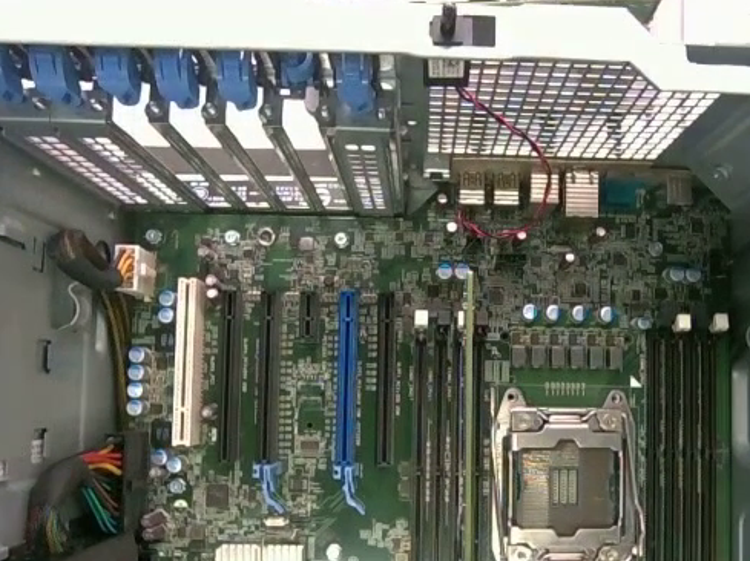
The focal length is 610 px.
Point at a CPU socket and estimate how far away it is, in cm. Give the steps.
Location: (566, 508)
Edges: (494, 486), (637, 486)
Span in the image = 637 - 494 = 143 px
Real span ~ 7.6 cm
Distance from the camera = focal length * real span / span in the image = 610 * 7.6 / 143 = 32.4 cm
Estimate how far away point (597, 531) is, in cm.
31.6
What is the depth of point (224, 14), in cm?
17.5
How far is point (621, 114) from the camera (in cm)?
24.5
